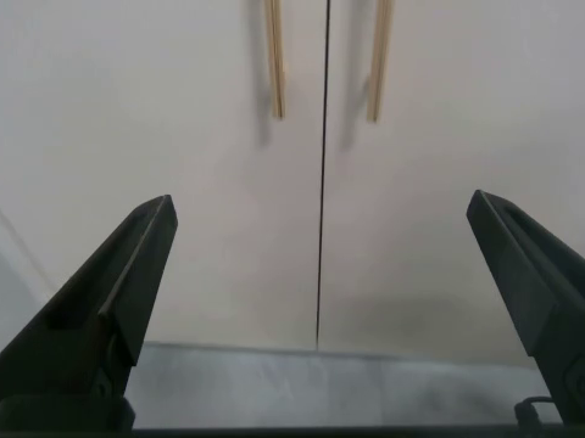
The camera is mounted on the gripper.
Input: Between pixel (x=490, y=330) and pixel (x=388, y=396), which is further from where the shot was taken?
Output: Pixel (x=388, y=396).
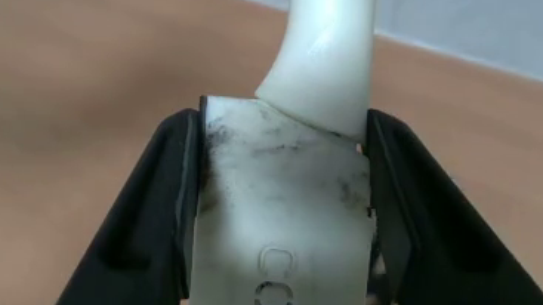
Input: Between pixel (x=71, y=62) and pixel (x=218, y=265), which is further from where the shot was taken?
Output: Pixel (x=71, y=62).
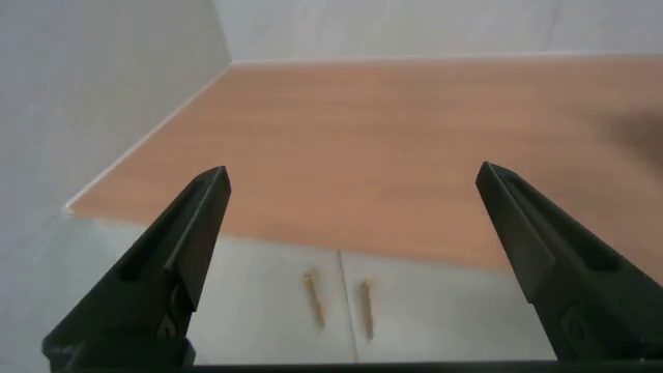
Input: Between pixel (x=390, y=300) and pixel (x=468, y=136), which is further from where the shot was taken?
Output: Pixel (x=468, y=136).
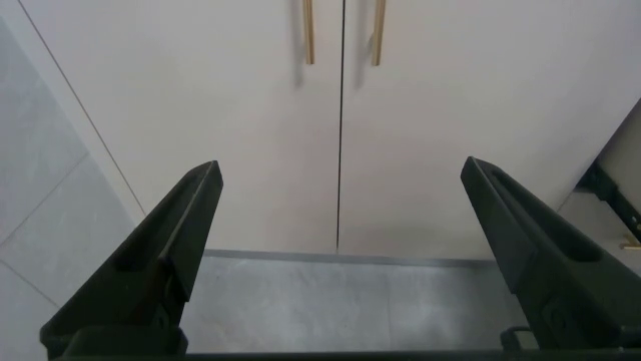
Input: Between pixel (x=348, y=304) and pixel (x=473, y=87), which is further from where the shot was taken?
Output: Pixel (x=348, y=304).
